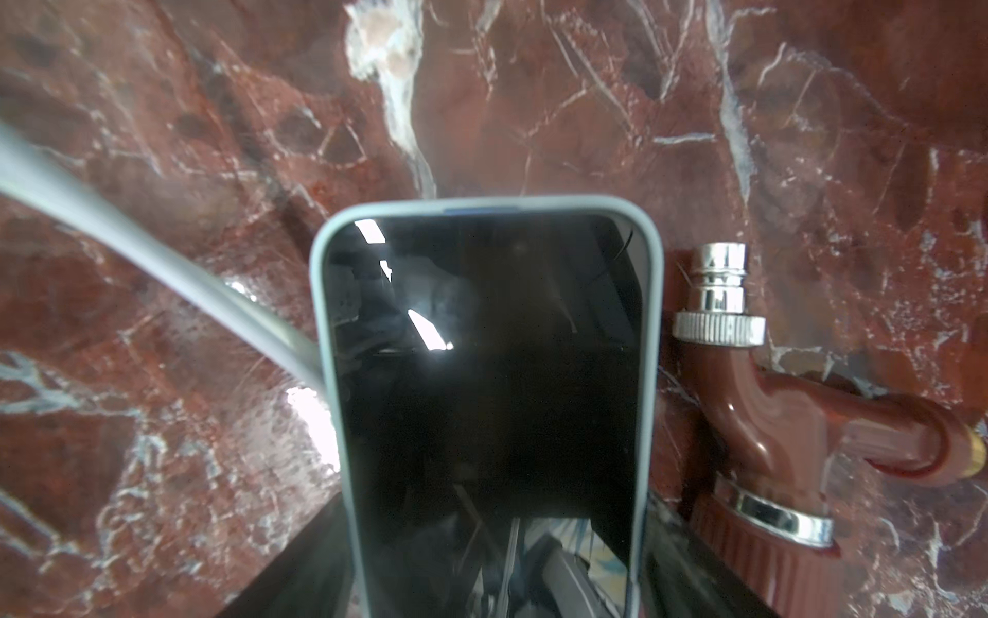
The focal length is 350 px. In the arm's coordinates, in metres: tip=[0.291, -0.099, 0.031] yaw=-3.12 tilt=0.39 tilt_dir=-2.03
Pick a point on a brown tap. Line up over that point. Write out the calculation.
Brown tap: pixel (783, 421)
Spot straight below the gripper: (493, 502)
Error right in the picture ≈ 0.086 m
Error up in the picture ≈ 0.018 m
Picture right, in the arm's axes = (cos(yaw), sin(yaw)) = (cos(-3.12), sin(-3.12)) = (-1.000, -0.022)
Picture up, in the arm's axes = (-sin(yaw), cos(yaw)) = (0.022, -1.000)
Move = error right · picture right + error up · picture up = 0.086 · (-1.000, -0.022) + 0.018 · (0.022, -1.000) = (-0.086, -0.020) m
Goal = tip + move = (0.291, -0.099) + (-0.086, -0.020) = (0.205, -0.119) m
Length of the move = √((-0.086)² + (-0.020)²) = 0.088 m
Already lined up (within 0.02 m)? 0.088 ≥ 0.02, so no
